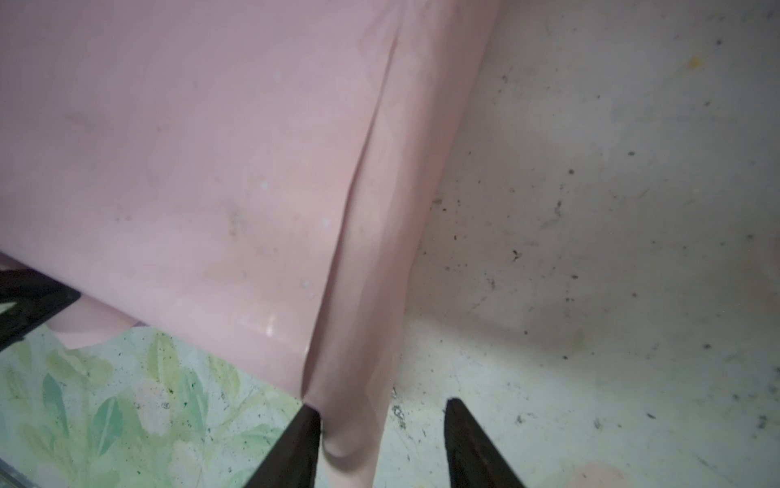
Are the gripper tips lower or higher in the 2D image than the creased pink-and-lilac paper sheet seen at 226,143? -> The gripper tips are lower in the 2D image.
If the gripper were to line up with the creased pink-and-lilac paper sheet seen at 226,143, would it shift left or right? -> Left for the creased pink-and-lilac paper sheet seen at 226,143.
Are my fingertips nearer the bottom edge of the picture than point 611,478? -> No.
